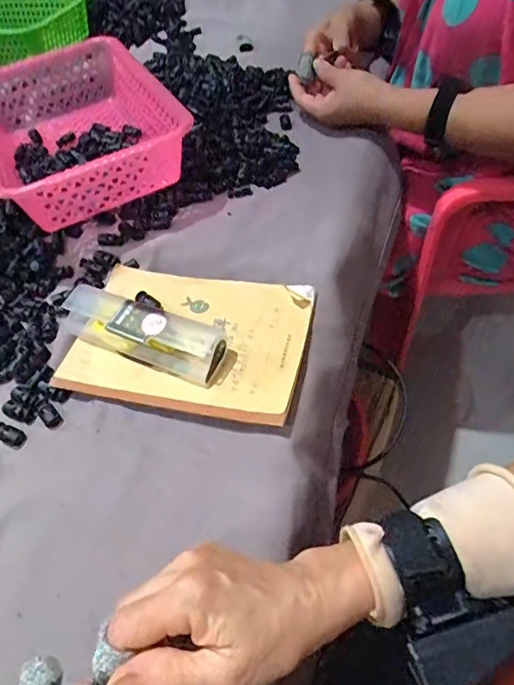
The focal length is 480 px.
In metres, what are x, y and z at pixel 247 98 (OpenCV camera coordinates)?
(-0.013, -0.329, 0.634)

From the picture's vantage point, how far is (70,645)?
0.310m

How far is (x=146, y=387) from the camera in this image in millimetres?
410

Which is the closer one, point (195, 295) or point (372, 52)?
point (195, 295)

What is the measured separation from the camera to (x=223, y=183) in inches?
21.67

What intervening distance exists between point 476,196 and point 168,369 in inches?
17.23

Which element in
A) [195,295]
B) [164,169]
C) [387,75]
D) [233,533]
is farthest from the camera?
[387,75]

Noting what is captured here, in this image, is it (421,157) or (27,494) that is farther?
(421,157)

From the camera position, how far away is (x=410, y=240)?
2.167 ft

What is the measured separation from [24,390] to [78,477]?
102 millimetres

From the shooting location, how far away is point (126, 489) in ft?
1.206

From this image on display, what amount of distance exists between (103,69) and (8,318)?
38.6 cm

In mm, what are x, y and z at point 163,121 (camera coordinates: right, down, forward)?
(-109, -256, 543)

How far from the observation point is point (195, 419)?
0.392m

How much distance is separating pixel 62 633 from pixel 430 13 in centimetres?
71.6

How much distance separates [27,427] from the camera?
1.335ft

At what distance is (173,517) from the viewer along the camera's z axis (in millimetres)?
353

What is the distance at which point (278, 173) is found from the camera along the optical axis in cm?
55.6

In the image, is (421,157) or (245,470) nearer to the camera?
(245,470)

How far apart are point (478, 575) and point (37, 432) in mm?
336

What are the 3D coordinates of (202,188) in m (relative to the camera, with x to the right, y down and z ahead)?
(-0.063, -0.178, 0.548)

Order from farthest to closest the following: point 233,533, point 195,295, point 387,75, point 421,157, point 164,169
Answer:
point 387,75 > point 421,157 > point 164,169 > point 195,295 > point 233,533

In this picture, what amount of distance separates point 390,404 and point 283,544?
36.7cm
